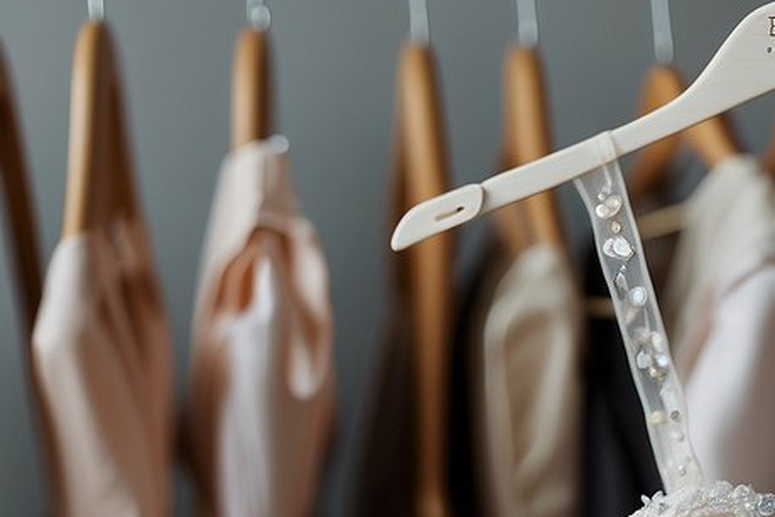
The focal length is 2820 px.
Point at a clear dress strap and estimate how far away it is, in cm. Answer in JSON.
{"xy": [639, 326], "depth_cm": 140.1}
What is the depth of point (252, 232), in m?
1.561
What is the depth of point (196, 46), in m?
1.965
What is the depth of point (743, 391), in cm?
157.9
